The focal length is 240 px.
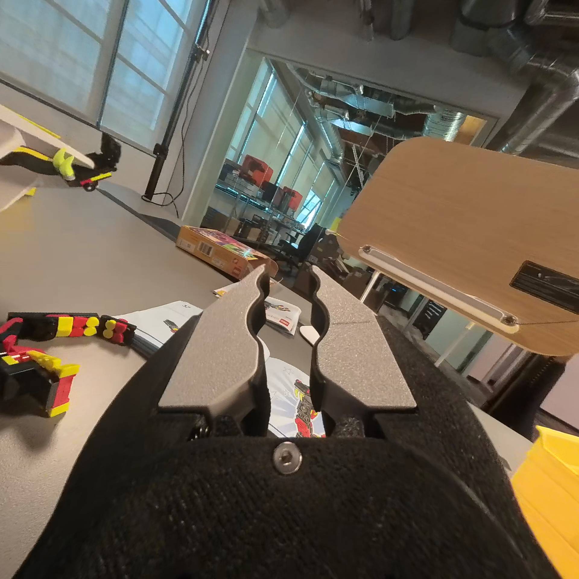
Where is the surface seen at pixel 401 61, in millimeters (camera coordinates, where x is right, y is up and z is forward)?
(1083, 2201, 2347)

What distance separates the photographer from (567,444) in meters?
0.195

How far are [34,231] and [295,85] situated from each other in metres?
5.109

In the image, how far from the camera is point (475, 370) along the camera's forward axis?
135.28 inches

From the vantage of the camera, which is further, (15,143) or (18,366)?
(15,143)

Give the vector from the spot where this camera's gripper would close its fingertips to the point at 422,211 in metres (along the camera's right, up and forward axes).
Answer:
(0.204, 0.106, 0.217)

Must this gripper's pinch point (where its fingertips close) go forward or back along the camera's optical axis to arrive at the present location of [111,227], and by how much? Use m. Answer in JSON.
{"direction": "forward", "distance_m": 0.268}

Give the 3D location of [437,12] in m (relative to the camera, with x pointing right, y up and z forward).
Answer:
(1.331, 2.492, 2.185)

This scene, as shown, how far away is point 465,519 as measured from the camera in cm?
4.2

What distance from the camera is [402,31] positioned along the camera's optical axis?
7.380 feet

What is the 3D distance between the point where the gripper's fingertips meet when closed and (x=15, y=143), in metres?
0.203

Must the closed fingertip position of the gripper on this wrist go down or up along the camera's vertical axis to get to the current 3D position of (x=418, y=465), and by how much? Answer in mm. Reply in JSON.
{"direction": "down", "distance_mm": 49}

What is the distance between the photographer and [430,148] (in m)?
0.394

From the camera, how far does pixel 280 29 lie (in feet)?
9.007

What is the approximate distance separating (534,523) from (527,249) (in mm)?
287

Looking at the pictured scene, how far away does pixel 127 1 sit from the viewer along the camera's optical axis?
7.155ft

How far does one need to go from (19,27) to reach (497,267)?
3.310m

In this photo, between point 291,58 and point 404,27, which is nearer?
point 404,27

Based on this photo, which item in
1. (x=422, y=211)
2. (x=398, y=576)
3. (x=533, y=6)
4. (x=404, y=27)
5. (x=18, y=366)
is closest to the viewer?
(x=398, y=576)

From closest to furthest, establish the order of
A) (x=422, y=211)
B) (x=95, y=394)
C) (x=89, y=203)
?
1. (x=95, y=394)
2. (x=422, y=211)
3. (x=89, y=203)

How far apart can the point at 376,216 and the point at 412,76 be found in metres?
2.918

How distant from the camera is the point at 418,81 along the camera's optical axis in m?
2.315

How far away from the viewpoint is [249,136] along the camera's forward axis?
4.209m

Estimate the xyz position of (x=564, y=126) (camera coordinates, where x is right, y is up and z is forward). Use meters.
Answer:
(2.653, 1.567, 2.340)

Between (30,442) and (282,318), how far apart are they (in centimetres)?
29.5

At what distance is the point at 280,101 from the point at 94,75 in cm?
302.2

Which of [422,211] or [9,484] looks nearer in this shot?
[9,484]
